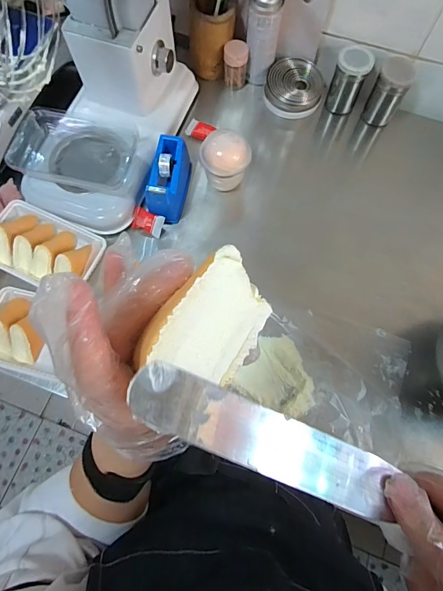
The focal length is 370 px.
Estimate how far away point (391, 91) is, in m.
0.716
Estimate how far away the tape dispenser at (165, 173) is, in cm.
68.1
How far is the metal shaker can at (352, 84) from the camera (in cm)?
75.6
